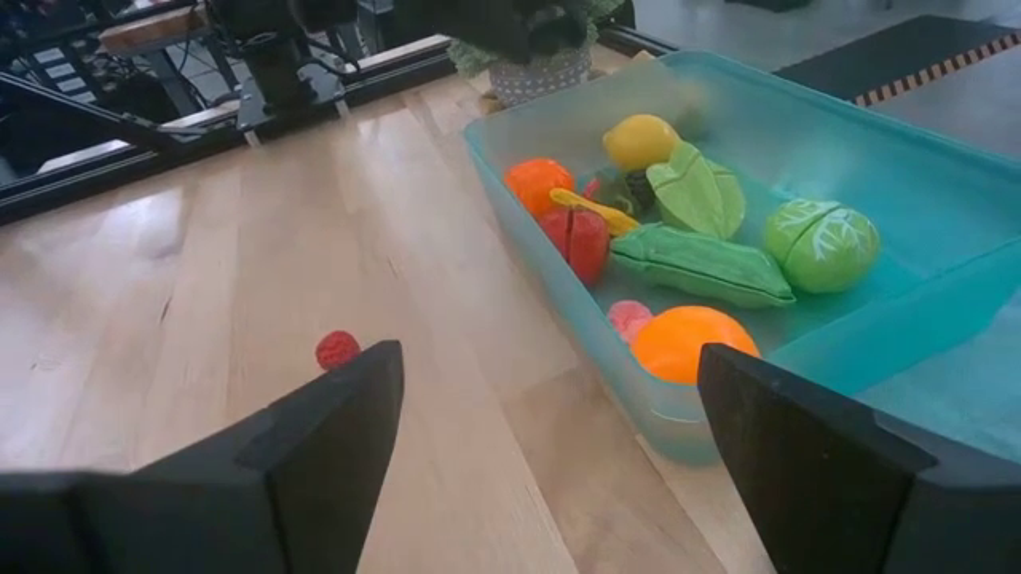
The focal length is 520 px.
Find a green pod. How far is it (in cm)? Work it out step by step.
Pixel: (689, 262)
Opposite edges: (613, 242), (791, 288)
Span in pixels = sqrt((791 - 613)^2 + (288 - 242)^2) = 184 px
Real span ≈ 9.3 cm
Distance from the camera = focal length * real span / span in pixels = 520 * 9.3 / 184 = 26.3 cm
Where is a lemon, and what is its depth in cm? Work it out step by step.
Pixel: (640, 142)
Opposite edges: (613, 161), (669, 124)
Span in pixels = sqrt((669 - 613)^2 + (161 - 124)^2) = 67 px
Real span ≈ 4.5 cm
Distance from the camera = focal length * real span / span in pixels = 520 * 4.5 / 67 = 34.9 cm
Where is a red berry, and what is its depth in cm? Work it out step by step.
Pixel: (339, 343)
Opposite edges: (318, 360), (354, 338)
Span in pixels = sqrt((354 - 318)^2 + (360 - 338)^2) = 42 px
Real span ≈ 2.2 cm
Distance from the camera = focal length * real span / span in pixels = 520 * 2.2 / 42 = 27.2 cm
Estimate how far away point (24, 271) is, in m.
0.471
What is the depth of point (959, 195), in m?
0.239
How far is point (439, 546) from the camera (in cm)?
21.4
